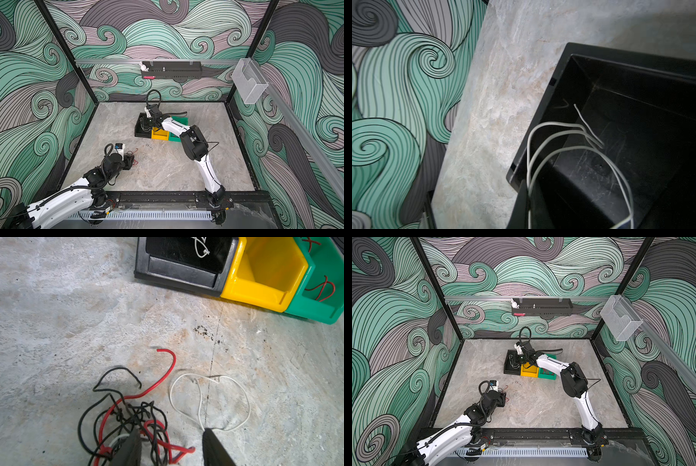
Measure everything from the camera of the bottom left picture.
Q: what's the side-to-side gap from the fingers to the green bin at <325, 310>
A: right by 0.274 metres
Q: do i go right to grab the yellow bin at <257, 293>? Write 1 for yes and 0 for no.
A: 1
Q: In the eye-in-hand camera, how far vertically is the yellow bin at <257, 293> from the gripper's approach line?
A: up by 0.052 metres
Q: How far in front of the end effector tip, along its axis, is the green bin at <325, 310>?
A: 0.203 metres
